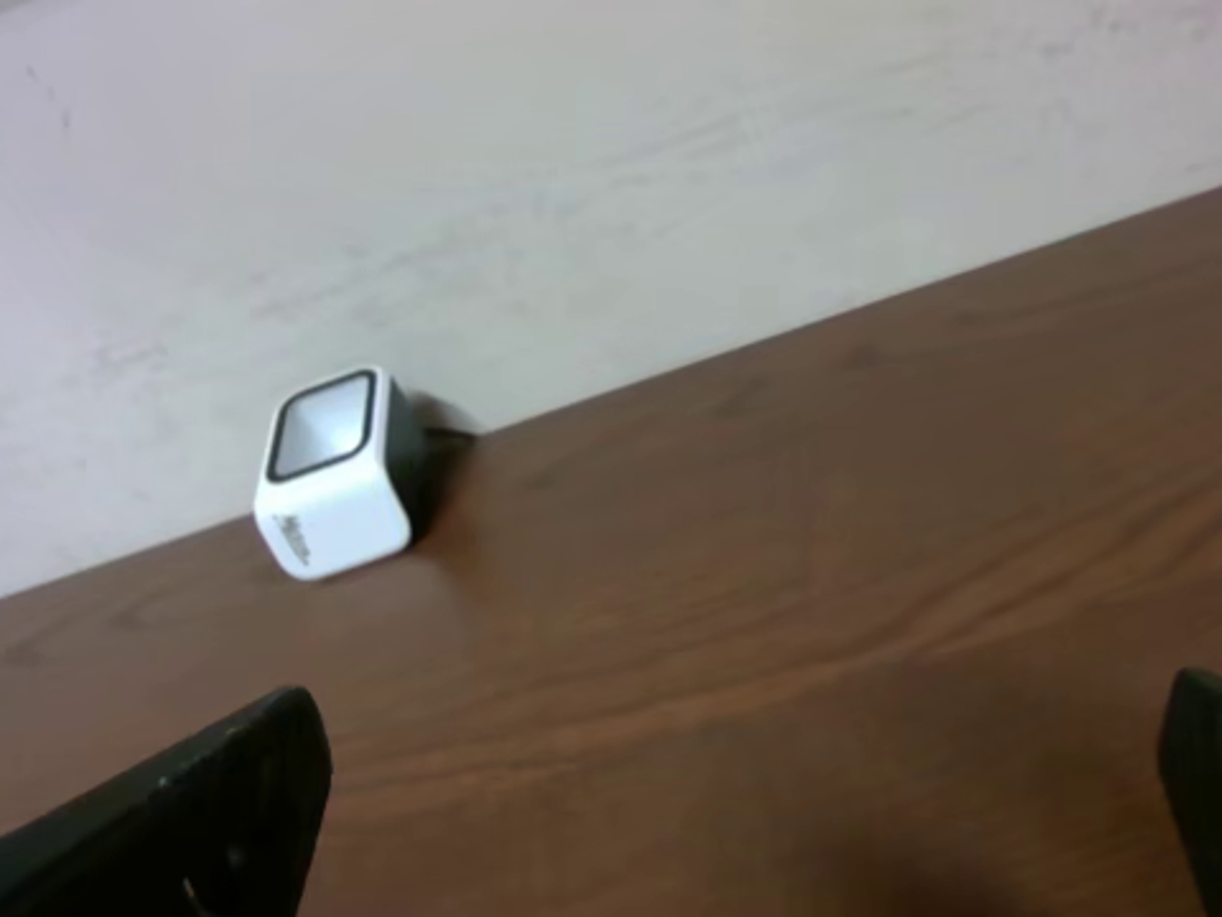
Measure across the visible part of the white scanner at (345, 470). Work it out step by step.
Physical size ≈ 13.7 cm
Edges: (324, 576), (366, 366)
Size in the image = √((366 − 324)² + (576 − 366)²) = 214 px
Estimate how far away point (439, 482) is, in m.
0.568
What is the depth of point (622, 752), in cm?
31.9
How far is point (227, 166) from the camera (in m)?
0.511
